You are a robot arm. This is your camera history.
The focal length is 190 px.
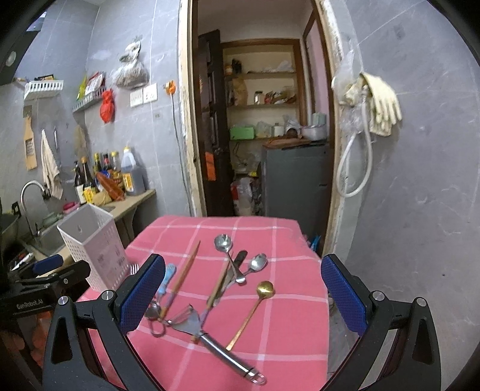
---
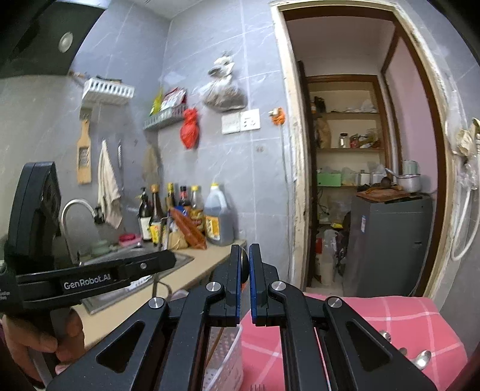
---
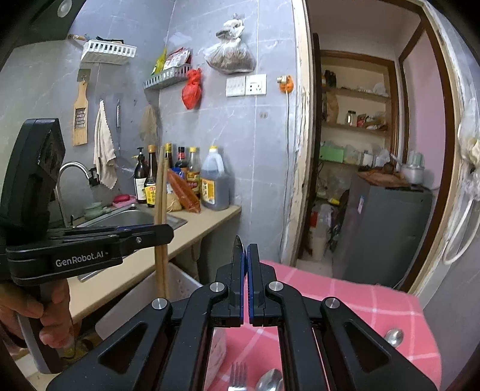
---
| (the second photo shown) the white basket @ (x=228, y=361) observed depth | 12.3 centimeters. |
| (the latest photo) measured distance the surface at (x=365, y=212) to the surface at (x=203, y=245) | 92.7 centimeters. |
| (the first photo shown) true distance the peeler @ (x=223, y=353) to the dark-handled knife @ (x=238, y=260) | 22.1 centimeters. |
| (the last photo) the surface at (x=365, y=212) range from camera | 87.8 centimeters. |
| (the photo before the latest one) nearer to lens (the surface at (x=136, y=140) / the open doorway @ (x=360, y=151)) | The surface at (x=136, y=140). |
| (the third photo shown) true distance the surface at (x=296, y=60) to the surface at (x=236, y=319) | 75.8 centimeters. |
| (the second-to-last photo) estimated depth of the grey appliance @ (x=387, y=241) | 81.3 centimeters. |
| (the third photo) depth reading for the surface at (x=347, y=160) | 159.4 centimeters. |
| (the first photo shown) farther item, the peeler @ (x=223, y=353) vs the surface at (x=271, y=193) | The surface at (x=271, y=193). |
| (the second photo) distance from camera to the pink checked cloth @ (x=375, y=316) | 24.2 centimeters. |
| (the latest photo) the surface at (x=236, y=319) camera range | 6.4 centimeters. |
